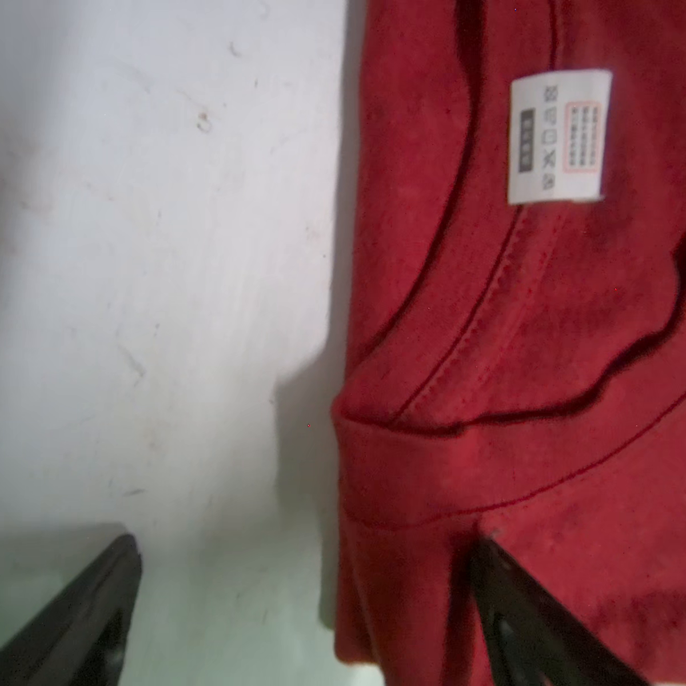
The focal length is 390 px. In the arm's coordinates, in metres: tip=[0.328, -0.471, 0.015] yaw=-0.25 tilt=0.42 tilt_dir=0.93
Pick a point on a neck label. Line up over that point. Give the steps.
Neck label: pixel (556, 135)
Spot straight below the gripper: (310, 554)
Offset right in the image ≈ 0.054 m
Offset up in the image ≈ 0.092 m
Image right, in the arm's axes = (cos(yaw), sin(yaw)) = (cos(-0.25), sin(-0.25)) = (0.969, -0.247)
Image up, in the arm's axes = (-sin(yaw), cos(yaw)) = (0.247, 0.969)
Move = offset right × image right + offset up × image up = 0.054 × (0.969, -0.247) + 0.092 × (0.247, 0.969) = (0.075, 0.076) m
New position = tip + move = (0.328, -0.471) + (0.075, 0.076) = (0.403, -0.395) m
Distance to move = √(0.075² + 0.076²) = 0.107 m
Lined up before the move (within 0.02 m)? 0.107 ≥ 0.02, so no
